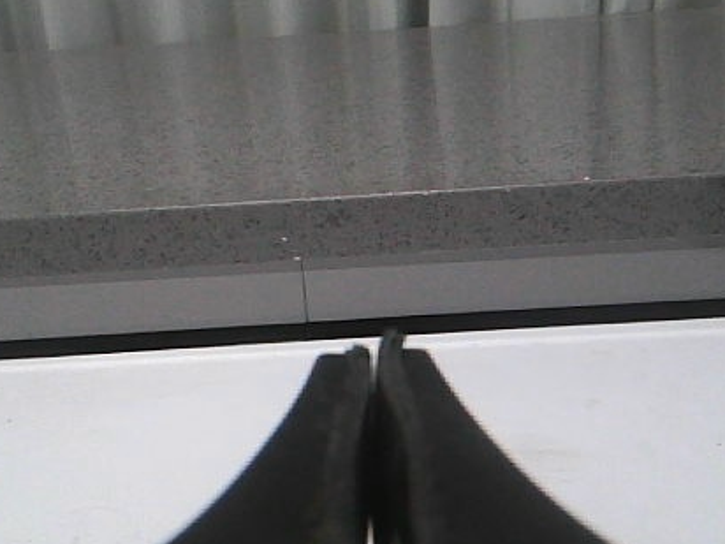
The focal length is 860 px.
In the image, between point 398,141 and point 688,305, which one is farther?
point 398,141

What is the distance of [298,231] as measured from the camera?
20.35 inches

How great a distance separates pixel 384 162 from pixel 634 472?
250 mm

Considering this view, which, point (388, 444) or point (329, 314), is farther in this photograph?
point (329, 314)

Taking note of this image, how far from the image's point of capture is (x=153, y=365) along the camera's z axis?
53.7 cm

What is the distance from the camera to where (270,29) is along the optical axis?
3.710 feet

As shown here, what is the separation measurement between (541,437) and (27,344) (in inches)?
12.87

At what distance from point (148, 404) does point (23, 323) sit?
11.5cm

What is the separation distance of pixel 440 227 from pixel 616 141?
0.14m

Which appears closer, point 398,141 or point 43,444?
point 43,444

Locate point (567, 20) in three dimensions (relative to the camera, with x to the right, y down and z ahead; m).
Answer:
(0.254, -0.311, 1.049)

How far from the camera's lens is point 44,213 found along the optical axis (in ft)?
1.70

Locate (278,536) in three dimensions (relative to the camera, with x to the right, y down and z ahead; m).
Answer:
(-0.007, 0.022, 0.075)

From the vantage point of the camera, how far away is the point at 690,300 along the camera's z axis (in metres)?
0.54

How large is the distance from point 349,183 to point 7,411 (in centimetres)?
23.4

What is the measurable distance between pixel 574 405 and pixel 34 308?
330 millimetres

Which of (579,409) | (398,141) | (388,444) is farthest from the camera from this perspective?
(398,141)

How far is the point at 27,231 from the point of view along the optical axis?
51.9 centimetres

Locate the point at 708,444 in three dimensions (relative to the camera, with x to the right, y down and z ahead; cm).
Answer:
(16.8, 8.3, 42.9)

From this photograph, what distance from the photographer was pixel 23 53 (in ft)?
3.66

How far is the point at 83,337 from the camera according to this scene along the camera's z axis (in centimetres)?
55.7

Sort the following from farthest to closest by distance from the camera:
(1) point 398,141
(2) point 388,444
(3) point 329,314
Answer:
(1) point 398,141, (3) point 329,314, (2) point 388,444

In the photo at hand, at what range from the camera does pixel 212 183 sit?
1.798ft
